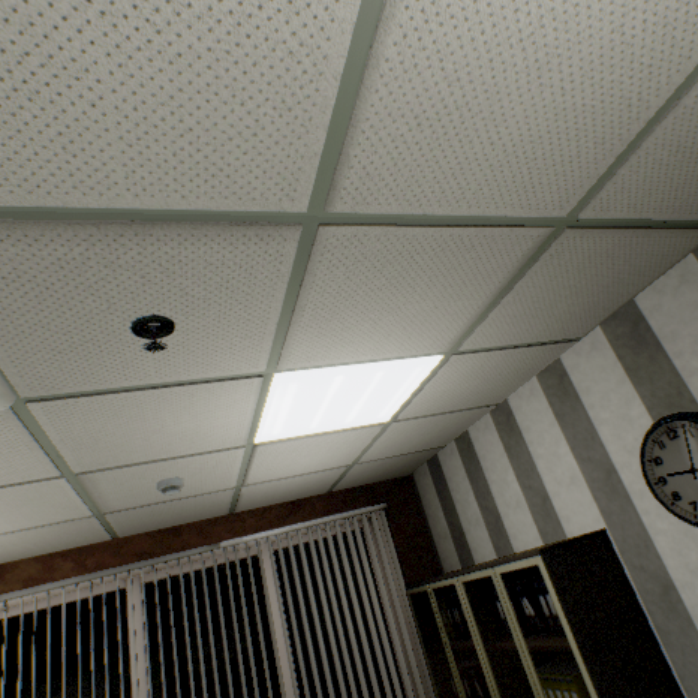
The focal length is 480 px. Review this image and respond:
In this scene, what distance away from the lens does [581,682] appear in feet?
9.36

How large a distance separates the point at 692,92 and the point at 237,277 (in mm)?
1488

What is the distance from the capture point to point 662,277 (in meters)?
2.47

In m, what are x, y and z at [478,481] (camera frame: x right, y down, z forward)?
(1.16, 1.18, 4.20)

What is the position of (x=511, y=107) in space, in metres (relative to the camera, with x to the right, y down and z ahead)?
(0.43, -0.64, 1.27)

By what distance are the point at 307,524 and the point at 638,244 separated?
3.85 metres

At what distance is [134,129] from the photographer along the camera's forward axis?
1.08m

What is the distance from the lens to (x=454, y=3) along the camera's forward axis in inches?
39.5

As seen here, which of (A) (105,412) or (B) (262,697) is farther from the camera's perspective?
(B) (262,697)

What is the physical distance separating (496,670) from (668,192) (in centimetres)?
328

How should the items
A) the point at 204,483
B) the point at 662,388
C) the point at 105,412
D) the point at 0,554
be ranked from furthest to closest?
the point at 0,554, the point at 204,483, the point at 662,388, the point at 105,412

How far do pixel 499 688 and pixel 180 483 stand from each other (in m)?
2.64

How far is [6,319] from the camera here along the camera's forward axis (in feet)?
4.93

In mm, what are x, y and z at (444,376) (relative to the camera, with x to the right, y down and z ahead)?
(589, 175, 2920)

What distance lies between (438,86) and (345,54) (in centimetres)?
25

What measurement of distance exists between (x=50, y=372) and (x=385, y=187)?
54.6 inches

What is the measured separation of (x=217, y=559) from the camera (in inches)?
182

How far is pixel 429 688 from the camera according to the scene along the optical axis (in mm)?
4323

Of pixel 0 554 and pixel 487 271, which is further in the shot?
pixel 0 554

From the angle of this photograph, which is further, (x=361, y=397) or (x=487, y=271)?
(x=361, y=397)

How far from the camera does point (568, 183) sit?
1604 mm

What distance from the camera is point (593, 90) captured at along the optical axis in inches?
50.7

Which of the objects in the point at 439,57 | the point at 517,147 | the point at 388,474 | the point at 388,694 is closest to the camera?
the point at 439,57
